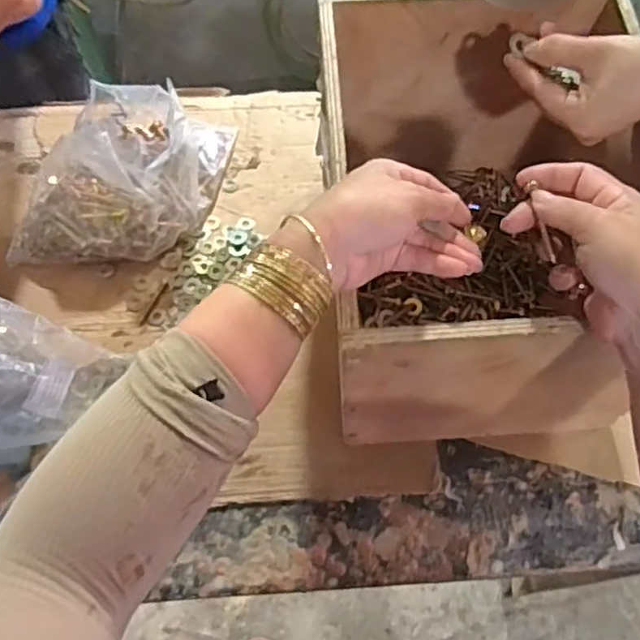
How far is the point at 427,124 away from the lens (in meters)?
0.669

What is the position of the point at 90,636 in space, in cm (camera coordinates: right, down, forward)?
(-9.5, 13.2, 26.5)

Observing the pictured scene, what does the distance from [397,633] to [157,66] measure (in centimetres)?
184.7

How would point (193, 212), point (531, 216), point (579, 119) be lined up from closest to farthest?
1. point (531, 216)
2. point (579, 119)
3. point (193, 212)

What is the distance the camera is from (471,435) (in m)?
0.592

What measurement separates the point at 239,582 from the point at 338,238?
36.0 centimetres

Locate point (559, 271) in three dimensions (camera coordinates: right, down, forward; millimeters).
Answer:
(151, -31, 390)

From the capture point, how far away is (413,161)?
706mm

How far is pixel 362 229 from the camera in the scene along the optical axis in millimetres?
351

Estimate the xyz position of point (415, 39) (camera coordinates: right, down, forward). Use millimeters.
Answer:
(87, -253, 571)

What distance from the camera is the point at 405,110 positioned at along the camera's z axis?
65.0 cm

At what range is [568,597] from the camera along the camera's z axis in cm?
127.5

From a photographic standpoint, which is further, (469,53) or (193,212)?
(193,212)

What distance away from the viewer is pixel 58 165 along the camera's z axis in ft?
2.342

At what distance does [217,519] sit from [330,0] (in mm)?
467

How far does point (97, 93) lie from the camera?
75.3 cm

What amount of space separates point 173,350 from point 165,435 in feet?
0.146

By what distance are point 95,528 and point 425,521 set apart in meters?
0.371

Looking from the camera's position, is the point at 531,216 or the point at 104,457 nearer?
the point at 104,457

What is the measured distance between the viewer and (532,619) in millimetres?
1244

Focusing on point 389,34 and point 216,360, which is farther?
point 389,34

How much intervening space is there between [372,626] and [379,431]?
86.7cm

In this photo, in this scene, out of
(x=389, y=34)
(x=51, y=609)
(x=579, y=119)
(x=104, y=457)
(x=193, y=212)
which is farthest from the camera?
(x=193, y=212)
